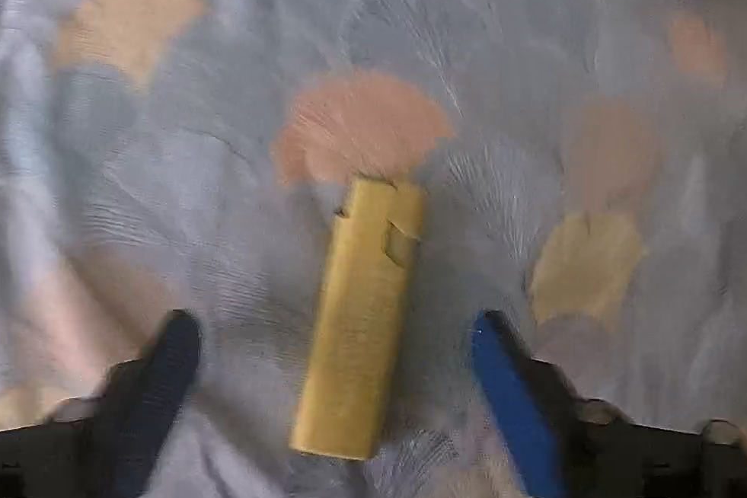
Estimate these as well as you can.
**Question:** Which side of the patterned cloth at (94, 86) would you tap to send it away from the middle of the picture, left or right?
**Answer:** Right

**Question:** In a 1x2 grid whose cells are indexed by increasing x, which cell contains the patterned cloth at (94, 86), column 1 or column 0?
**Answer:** Column 0

